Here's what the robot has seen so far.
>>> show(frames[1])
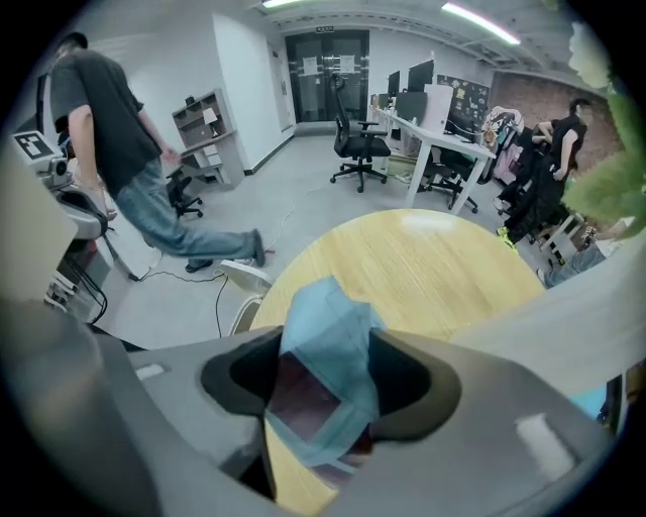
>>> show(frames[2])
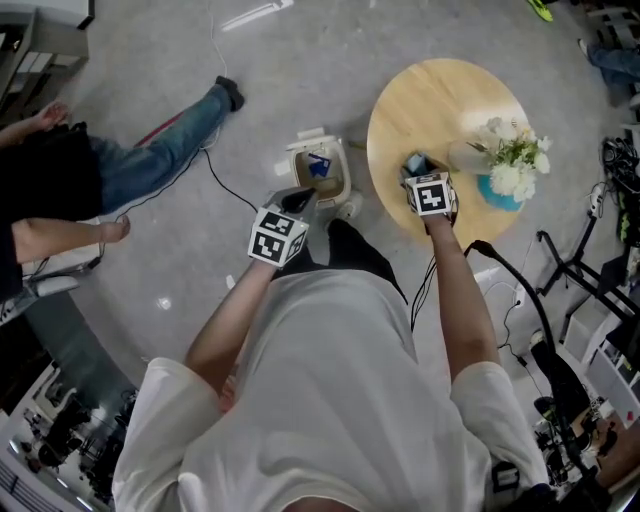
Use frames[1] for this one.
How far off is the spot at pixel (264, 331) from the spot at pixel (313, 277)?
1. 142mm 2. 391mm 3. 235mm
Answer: 1
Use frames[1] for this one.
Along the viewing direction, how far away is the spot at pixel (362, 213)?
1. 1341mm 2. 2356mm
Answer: 1
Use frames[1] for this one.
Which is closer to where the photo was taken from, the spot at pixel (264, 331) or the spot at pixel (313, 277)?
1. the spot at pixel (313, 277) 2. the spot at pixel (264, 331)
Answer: 2
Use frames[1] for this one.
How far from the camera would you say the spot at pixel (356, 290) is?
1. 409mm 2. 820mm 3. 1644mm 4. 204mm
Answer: 4
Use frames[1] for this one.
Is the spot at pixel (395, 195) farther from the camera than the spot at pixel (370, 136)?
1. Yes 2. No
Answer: 1
